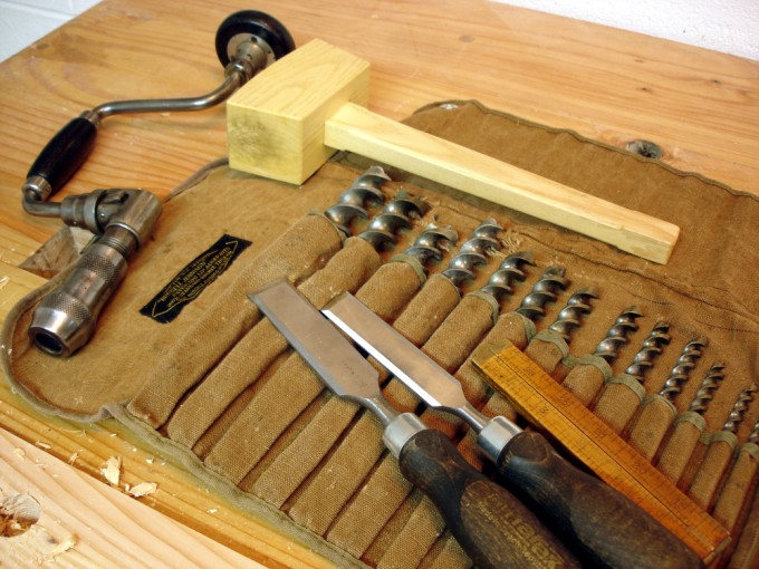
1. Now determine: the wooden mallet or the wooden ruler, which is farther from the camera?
The wooden mallet is further.
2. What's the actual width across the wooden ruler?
It's about 2.2 centimetres across.
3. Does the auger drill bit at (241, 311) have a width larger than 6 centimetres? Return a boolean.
False
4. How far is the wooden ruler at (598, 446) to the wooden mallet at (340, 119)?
It comes to 28.1 centimetres.
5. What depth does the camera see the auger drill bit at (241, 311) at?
Close to 61.4 centimetres.
